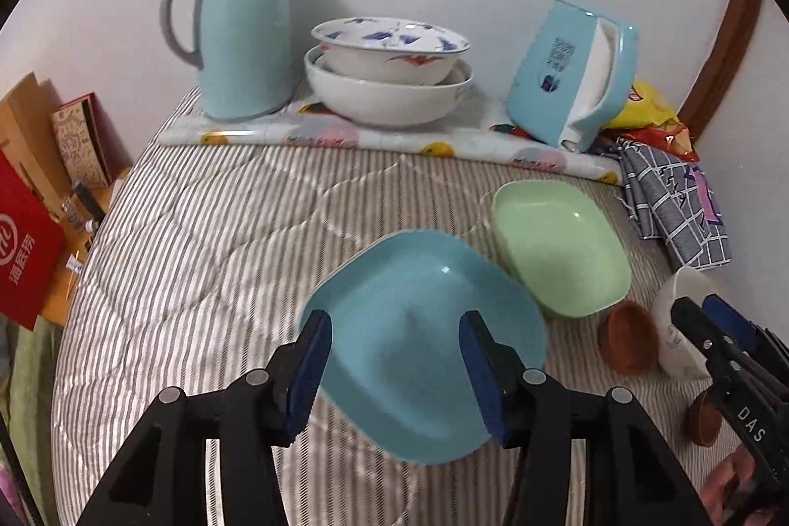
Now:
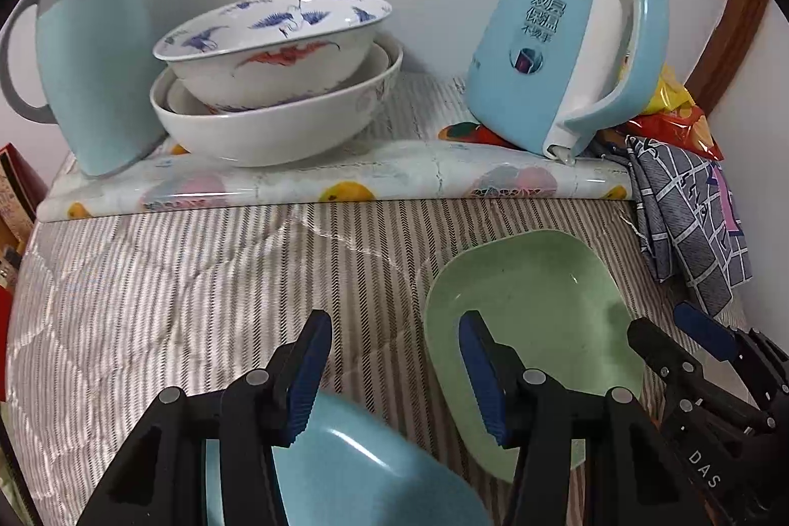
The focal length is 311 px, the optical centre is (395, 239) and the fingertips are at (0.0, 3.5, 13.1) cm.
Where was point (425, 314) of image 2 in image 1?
[487, 220]
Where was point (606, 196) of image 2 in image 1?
[602, 178]
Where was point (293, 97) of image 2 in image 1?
[414, 83]
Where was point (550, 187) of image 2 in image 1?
[562, 163]
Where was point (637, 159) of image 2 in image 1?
[624, 153]
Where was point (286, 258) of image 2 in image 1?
[400, 181]
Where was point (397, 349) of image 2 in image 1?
[472, 235]
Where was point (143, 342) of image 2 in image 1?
[285, 222]
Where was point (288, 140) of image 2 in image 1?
[410, 109]
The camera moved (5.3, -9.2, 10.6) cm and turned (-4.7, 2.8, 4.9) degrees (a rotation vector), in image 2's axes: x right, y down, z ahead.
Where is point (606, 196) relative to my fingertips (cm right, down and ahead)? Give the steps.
Match in image 1: (602, 178)
Lens distortion: too large to triangulate
Estimated depth ≈ 24.1 cm
Right of the camera ≈ 19.7 cm
Down from the camera ≈ -4.0 cm
Offset = (right, down, depth) - fingertips = (19.7, -4.0, 24.1) - (0.0, 3.5, 13.1) = (19.7, -7.5, 11.0) cm
Between the fingers? no
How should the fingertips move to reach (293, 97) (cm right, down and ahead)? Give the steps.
Match in image 1: (414, 83)
Lens distortion: too large to triangulate
Estimated depth ≈ 16.0 cm
Right of the camera ≈ -5.9 cm
Down from the camera ≈ -8.2 cm
Offset = (right, down, depth) - fingertips = (-5.9, -8.2, 16.0) - (0.0, 3.5, 13.1) = (-5.9, -11.7, 2.9) cm
Between the fingers? no
